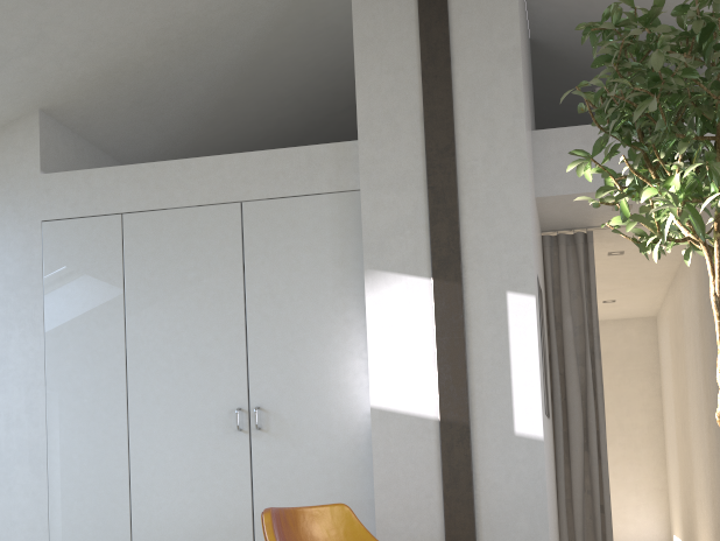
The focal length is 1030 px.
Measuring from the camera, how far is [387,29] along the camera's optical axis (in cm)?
517

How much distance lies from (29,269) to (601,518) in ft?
11.7

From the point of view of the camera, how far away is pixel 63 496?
5.24 metres

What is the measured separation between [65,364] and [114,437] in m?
0.47

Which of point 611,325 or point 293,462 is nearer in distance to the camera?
point 293,462

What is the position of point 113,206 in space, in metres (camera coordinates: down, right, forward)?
(-0.32, -1.27, 5.47)

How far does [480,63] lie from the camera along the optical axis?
16.5ft

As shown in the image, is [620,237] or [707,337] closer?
[707,337]

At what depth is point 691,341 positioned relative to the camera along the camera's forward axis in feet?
23.4

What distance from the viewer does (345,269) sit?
5.14 metres

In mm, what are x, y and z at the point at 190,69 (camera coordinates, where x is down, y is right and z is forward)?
(-1094, -932, 5946)

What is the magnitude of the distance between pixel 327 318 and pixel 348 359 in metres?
0.23

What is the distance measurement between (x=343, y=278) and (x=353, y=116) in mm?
2518

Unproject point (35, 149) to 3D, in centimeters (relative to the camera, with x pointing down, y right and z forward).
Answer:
(-62, -170, 563)

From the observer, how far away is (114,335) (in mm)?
5341

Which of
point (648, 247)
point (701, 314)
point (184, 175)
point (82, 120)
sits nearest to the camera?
point (648, 247)

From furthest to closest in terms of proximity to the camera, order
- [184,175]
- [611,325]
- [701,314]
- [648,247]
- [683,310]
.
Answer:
[611,325], [683,310], [701,314], [184,175], [648,247]

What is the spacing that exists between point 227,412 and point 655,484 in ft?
19.7

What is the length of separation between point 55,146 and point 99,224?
0.62 metres

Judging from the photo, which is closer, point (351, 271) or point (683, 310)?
point (351, 271)

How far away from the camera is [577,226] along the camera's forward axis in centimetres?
636

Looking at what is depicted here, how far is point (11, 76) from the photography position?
5.31m

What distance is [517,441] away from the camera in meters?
4.66
